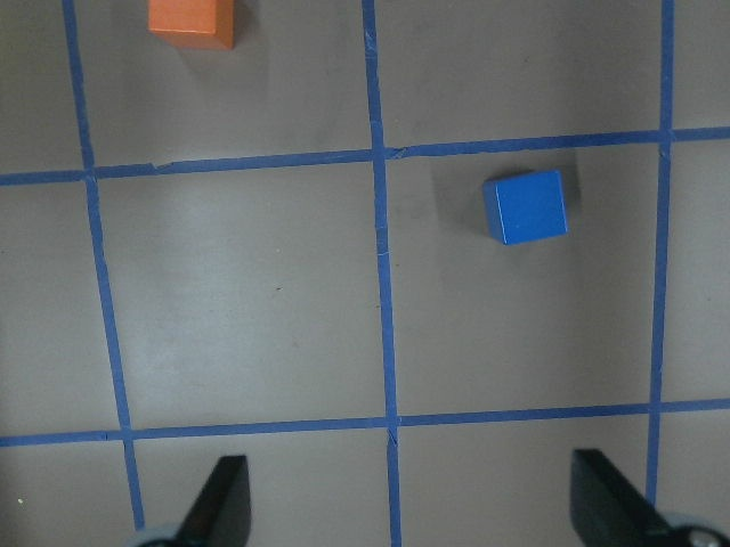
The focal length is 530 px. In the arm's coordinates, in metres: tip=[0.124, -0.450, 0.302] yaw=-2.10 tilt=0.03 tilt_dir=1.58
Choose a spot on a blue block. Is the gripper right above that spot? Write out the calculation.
Blue block: pixel (526, 205)
Spot straight below the gripper: (392, 301)
Offset right in the image ≈ 0.102 m
Offset up in the image ≈ 0.081 m
Image right, in the arm's axes = (cos(yaw), sin(yaw)) = (cos(-2.10), sin(-2.10)) = (-0.505, -0.863)
Image up, in the arm's axes = (-sin(yaw), cos(yaw)) = (0.863, -0.505)
Move = offset right × image right + offset up × image up = 0.102 × (-0.505, -0.863) + 0.081 × (0.863, -0.505) = (0.018, -0.129) m
New position = tip + move = (0.124, -0.450) + (0.018, -0.129) = (0.142, -0.579) m
Distance to move = √(0.018² + (-0.129)²) = 0.130 m
Lined up (within 0.02 m)? 0.130 ≥ 0.02, so no
